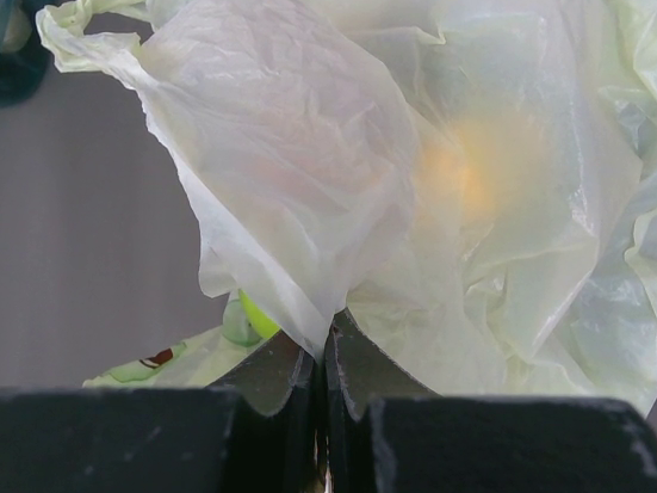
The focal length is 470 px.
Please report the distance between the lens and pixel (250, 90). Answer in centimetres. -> 14.2 cm
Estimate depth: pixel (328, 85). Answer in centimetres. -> 15.2 cm
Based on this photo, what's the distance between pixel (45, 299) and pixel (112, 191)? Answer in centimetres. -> 12.2 cm
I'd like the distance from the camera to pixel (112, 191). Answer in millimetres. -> 385 mm
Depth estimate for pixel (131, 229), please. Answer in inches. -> 15.0 in
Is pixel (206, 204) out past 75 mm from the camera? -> yep
